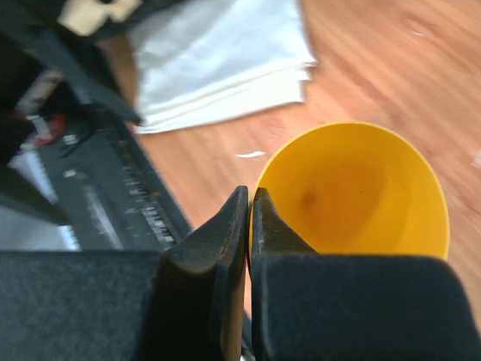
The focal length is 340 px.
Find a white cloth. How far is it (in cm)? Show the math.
Pixel: (226, 55)
Edge pixels: (138, 71), (305, 31)
Apparent size = sqrt((305 - 138)**2 + (71 - 31)**2) = 172 px
Physical size ~ 23.4 cm
Depth = focal length * physical size / apparent size = 340 * 23.4 / 172 = 46.3 cm
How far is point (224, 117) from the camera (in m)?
0.42
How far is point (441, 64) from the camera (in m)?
0.37
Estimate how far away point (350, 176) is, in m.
0.18
